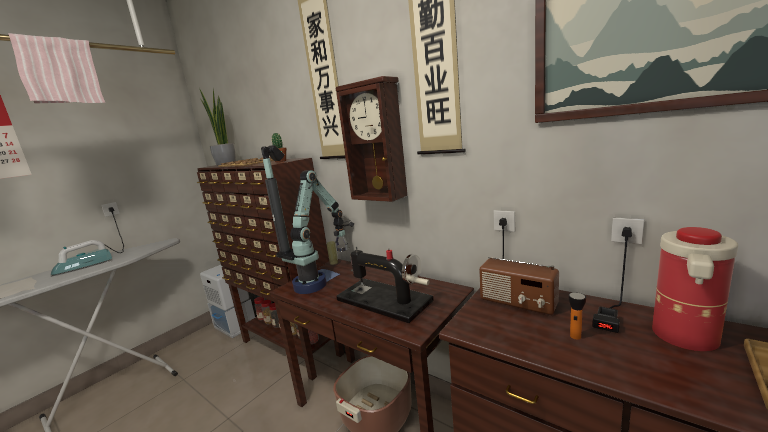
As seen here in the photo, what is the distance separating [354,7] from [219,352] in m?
2.466

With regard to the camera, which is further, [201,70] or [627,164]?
[201,70]

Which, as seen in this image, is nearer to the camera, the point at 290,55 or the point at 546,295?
the point at 546,295

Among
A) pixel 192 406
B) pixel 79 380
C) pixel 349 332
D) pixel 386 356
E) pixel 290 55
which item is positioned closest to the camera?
pixel 386 356

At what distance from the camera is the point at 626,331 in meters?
1.029

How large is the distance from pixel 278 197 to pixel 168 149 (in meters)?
1.538

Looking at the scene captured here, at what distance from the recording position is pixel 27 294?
1.711 meters

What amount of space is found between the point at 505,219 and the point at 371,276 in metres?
0.767

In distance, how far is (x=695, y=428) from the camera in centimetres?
75.7

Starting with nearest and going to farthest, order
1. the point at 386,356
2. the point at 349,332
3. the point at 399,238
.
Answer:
the point at 386,356
the point at 349,332
the point at 399,238

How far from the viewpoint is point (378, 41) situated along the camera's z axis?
150.5cm

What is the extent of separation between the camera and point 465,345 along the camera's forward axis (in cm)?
107.2

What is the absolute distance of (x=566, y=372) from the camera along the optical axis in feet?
2.950

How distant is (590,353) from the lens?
957 millimetres

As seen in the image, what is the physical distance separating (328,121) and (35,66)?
1.250 m

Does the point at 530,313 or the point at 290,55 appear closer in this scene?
the point at 530,313

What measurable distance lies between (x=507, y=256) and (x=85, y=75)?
6.825 ft

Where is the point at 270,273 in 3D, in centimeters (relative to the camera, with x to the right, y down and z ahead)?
(-68.3, 34.6, 201.1)

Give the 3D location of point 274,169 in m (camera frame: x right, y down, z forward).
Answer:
(-0.582, -0.247, 1.776)

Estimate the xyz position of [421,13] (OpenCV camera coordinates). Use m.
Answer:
(0.151, -0.815, 1.345)

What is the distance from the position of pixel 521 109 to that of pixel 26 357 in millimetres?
3094

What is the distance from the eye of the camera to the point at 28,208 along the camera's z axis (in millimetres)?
2015

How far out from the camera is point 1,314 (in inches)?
77.15
